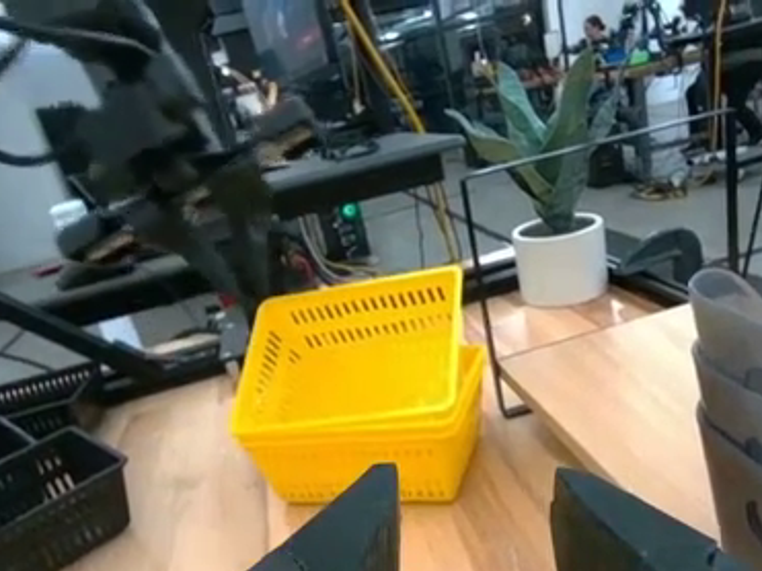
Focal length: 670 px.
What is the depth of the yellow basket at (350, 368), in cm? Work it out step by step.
Actual size ≈ 14.8 cm
Opposite edges: (247, 362), (458, 343)
Apparent size = √((458 − 247)² + (362 − 343)²) = 212 px
Depth = focal length × actual size / apparent size = 670 × 14.8 / 212 = 46.8 cm
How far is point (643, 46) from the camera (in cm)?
375.9
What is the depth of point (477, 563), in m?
0.36
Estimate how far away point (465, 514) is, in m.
0.40
